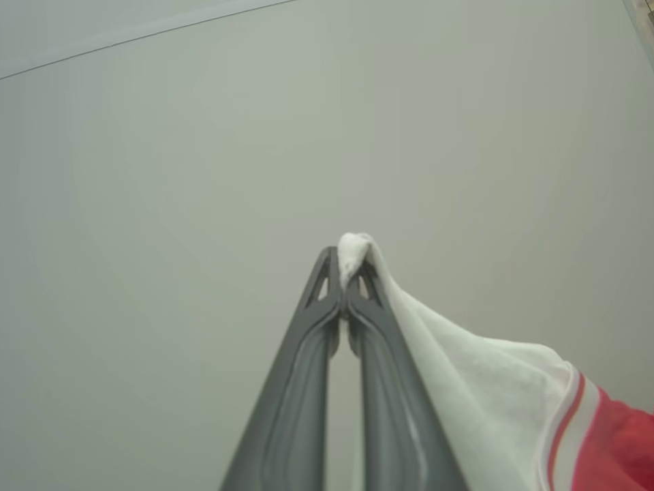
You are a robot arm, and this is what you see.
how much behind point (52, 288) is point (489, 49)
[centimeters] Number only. 10.0
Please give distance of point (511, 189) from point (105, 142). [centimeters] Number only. 59.1
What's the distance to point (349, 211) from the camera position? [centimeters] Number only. 45.5
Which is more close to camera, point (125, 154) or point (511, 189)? point (125, 154)
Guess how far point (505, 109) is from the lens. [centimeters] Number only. 50.7
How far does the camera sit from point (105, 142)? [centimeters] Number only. 43.5
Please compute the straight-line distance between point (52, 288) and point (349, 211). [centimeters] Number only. 39.1
